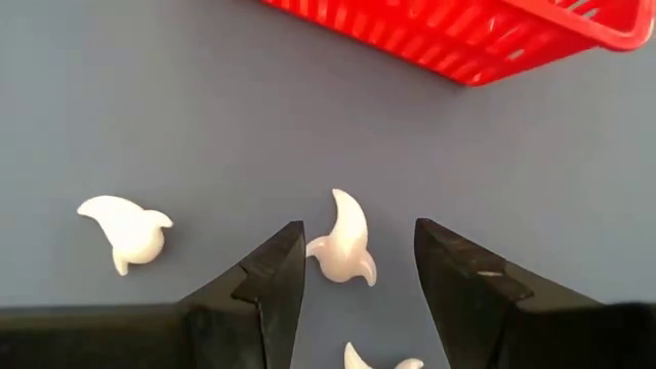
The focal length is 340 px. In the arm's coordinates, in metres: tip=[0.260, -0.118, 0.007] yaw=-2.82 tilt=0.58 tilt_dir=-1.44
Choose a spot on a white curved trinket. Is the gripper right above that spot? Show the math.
White curved trinket: pixel (343, 244)
Spot straight below the gripper: (353, 243)
Error right in the image ≈ -0.003 m
Error up in the image ≈ -0.001 m
Image right, in the arm's axes = (cos(yaw), sin(yaw)) = (cos(-2.82), sin(-2.82)) = (-0.949, -0.316)
Image up, in the arm's axes = (-sin(yaw), cos(yaw)) = (0.316, -0.949)
Move = error right × image right + error up × image up = -0.003 × (-0.949, -0.316) + (-0.001) × (0.316, -0.949) = (0.003, 0.002) m
Target = tip + move = (0.260, -0.118) + (0.003, 0.002) = (0.263, -0.116) m
Distance to move = √(0.003² + 0.002²) = 0.004 m
Lined up (within 0.02 m)? 0.004 < 0.02, so yes
